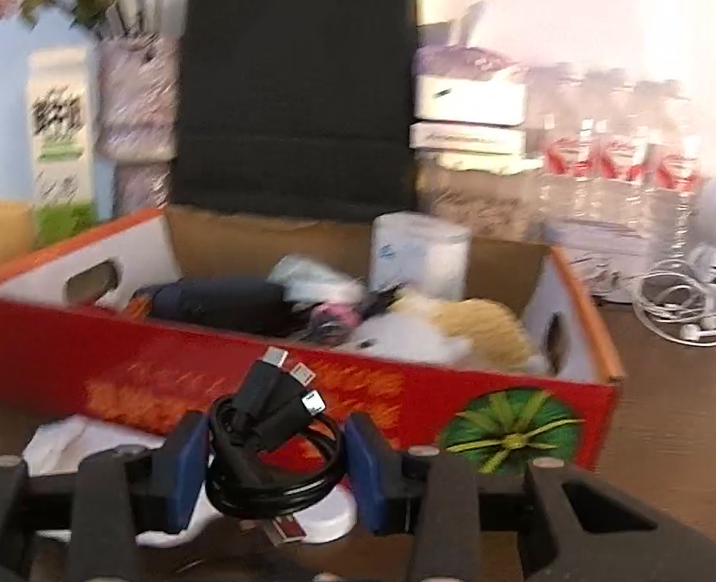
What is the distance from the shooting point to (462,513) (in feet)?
0.250

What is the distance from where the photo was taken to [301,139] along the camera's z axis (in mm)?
574

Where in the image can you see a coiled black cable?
(271, 463)

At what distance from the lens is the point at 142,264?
17.54 inches

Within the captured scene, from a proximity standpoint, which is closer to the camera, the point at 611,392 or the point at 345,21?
the point at 611,392

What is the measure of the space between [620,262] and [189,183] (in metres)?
0.469

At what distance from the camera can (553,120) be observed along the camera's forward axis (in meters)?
0.595

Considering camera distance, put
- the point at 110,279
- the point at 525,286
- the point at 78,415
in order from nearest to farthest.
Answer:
the point at 78,415 → the point at 110,279 → the point at 525,286

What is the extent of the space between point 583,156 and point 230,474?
1.845 ft

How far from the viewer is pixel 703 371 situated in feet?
1.268

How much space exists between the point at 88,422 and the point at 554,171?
51.3cm

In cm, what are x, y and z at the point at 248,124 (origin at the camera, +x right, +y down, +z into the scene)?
(-11.4, -17.8, 58.6)

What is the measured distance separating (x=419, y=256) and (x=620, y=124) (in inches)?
14.09

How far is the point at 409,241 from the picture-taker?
388 millimetres

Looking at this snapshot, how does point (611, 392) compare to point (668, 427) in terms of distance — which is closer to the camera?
point (611, 392)

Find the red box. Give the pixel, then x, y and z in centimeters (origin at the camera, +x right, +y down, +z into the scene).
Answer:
(172,377), at (-8.3, 3.9, 24.8)

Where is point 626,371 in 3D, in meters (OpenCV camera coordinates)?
(0.200, 0.058, 0.387)

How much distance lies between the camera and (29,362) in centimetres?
26.8

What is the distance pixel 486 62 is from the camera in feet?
1.612
